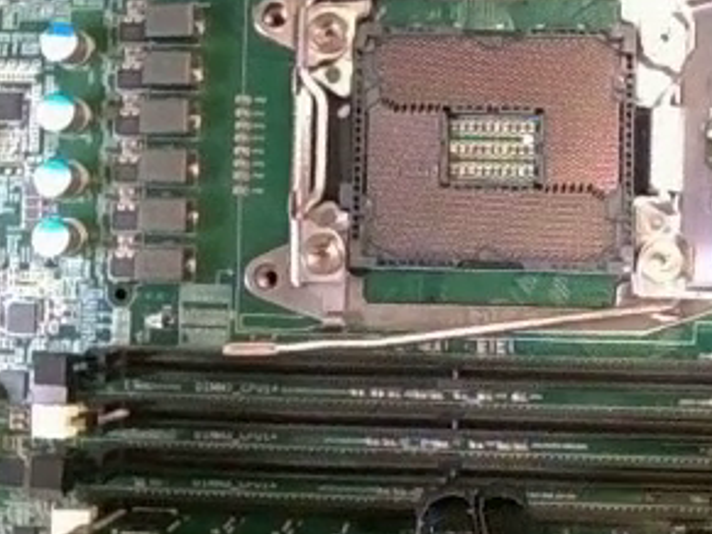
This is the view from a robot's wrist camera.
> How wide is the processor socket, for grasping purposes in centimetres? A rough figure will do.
6
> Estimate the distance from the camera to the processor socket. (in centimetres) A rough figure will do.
20
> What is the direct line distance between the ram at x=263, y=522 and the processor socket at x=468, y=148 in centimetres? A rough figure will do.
9
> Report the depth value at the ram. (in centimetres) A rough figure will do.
20
